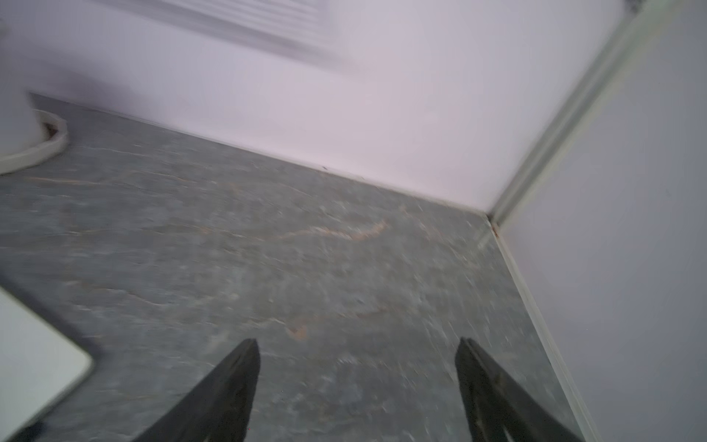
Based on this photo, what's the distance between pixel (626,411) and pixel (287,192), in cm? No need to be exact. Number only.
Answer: 51
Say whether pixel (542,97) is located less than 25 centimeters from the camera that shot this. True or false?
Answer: False.
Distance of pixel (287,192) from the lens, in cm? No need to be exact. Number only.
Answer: 43
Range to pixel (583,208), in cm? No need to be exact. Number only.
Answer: 39
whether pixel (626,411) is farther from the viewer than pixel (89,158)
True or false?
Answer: False.
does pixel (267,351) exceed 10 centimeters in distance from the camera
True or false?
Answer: True.
